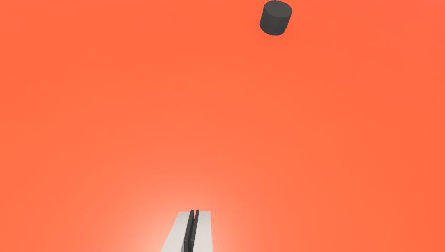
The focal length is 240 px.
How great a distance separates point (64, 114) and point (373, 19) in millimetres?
229

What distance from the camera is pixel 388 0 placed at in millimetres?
214

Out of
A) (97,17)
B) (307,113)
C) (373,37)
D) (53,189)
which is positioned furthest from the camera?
(373,37)

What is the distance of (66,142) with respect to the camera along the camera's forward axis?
11.5cm

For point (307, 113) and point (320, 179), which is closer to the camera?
point (320, 179)

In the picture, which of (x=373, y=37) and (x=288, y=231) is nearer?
(x=288, y=231)

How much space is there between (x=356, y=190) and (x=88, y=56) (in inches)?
6.45

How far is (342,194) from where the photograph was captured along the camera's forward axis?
0.381ft

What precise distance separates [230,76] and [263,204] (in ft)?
0.251

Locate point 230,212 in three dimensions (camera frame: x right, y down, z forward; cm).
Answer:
(0.3, 3.8, 10.6)

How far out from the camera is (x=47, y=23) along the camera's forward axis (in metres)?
0.154

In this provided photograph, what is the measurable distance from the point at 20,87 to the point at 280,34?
0.527ft

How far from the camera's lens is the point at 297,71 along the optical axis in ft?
0.510

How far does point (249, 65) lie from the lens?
15.4 centimetres

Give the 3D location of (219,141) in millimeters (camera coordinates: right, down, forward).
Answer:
(-1, 8, 124)

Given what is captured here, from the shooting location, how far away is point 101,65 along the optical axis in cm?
14.1

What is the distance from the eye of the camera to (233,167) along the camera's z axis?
0.384 feet
